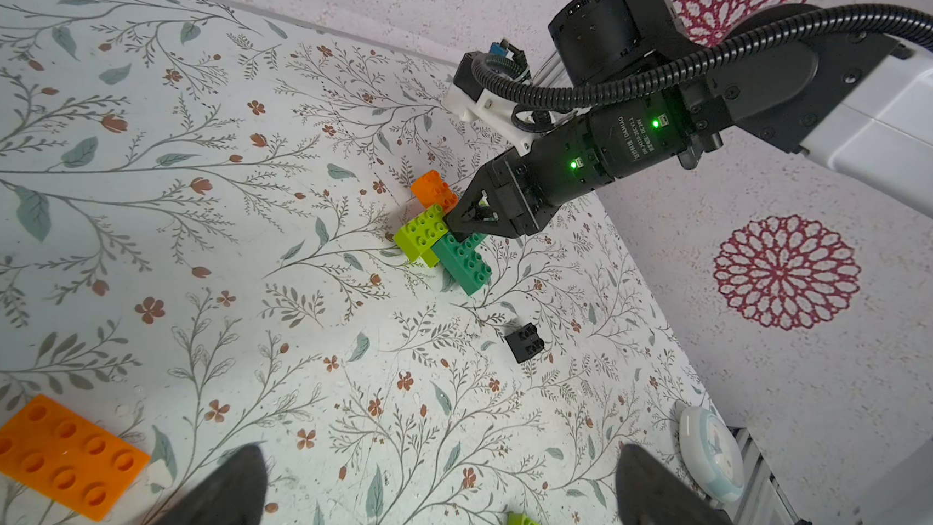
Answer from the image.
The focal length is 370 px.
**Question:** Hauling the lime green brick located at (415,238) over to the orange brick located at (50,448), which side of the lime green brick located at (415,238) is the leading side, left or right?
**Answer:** left

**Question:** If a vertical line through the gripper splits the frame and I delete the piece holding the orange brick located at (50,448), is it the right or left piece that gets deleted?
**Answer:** left

